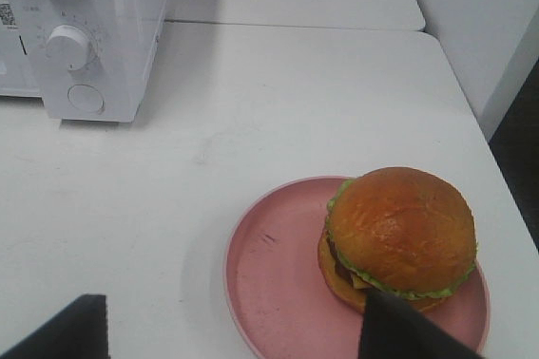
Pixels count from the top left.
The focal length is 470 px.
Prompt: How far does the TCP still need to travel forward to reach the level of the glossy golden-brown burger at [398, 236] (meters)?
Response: 0.19 m along the approach axis.

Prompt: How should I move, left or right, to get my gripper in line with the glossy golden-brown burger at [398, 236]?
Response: Right, that's it.

